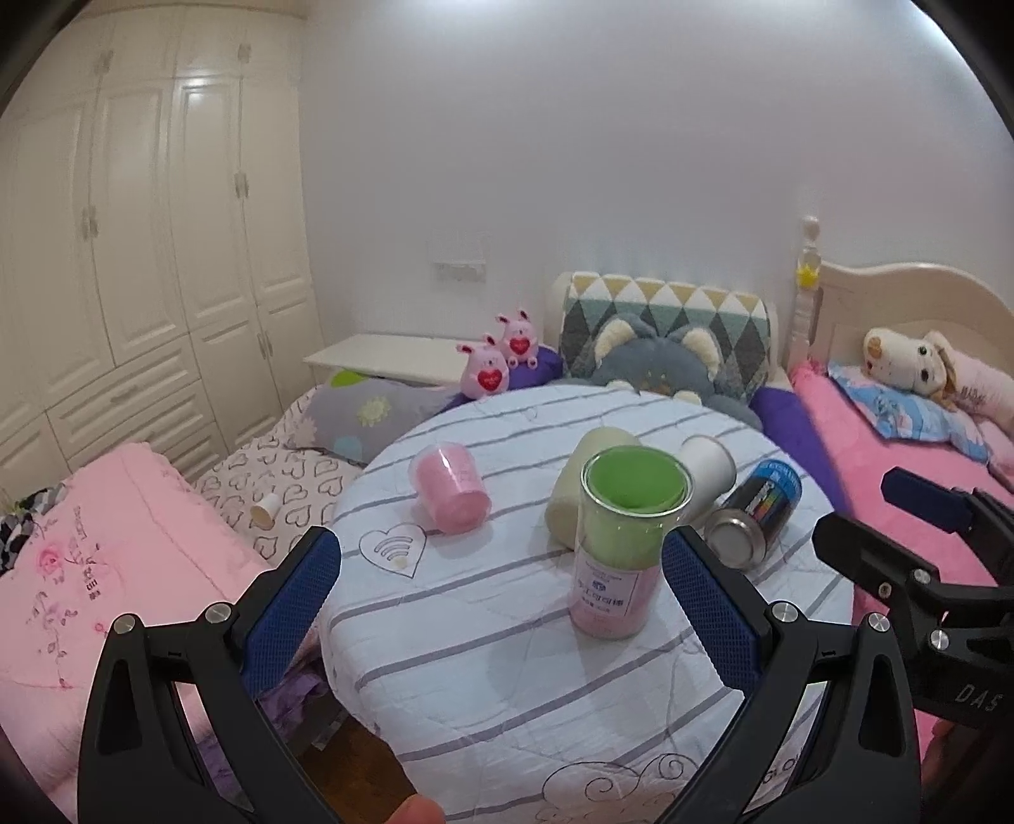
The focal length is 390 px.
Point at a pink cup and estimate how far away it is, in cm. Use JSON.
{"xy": [445, 476], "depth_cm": 35.0}
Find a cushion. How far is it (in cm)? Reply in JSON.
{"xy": [737, 315], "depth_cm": 99.1}
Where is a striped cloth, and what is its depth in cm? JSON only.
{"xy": [512, 716], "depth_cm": 19.6}
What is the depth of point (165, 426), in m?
1.254
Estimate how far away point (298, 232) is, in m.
1.706
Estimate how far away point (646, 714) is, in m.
0.186
